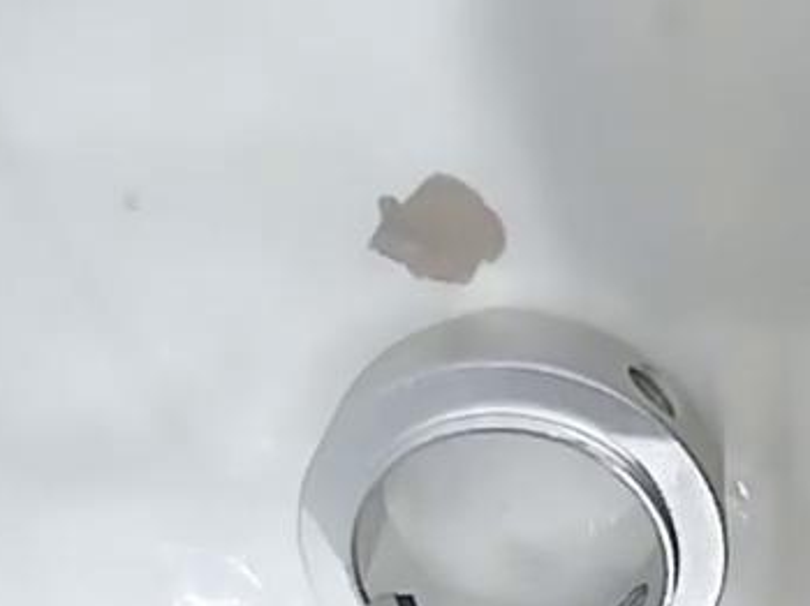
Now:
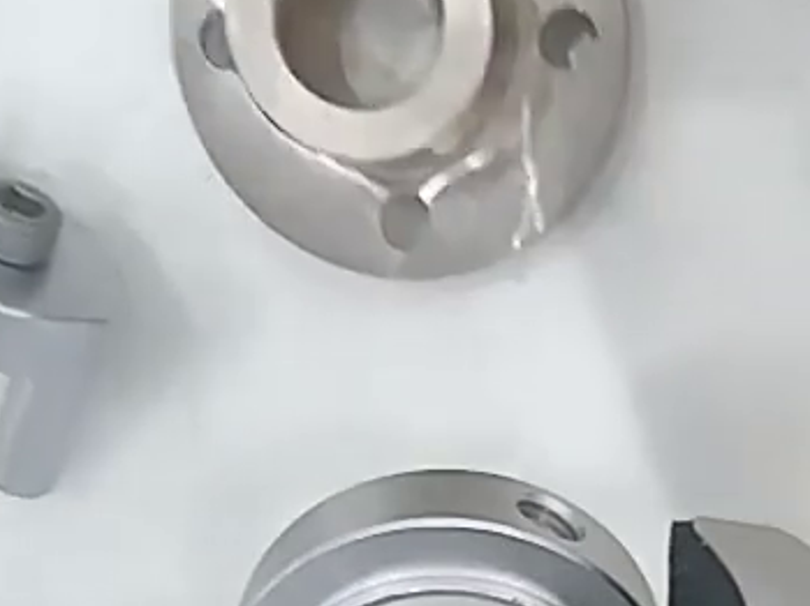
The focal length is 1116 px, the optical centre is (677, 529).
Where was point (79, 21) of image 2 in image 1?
out of view
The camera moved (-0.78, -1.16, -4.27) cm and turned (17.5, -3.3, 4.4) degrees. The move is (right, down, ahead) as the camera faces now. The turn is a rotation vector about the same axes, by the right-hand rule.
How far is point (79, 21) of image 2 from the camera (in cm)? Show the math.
Same point in image 1: out of view, so can't triangulate
Depth by eye: about 14.7 cm
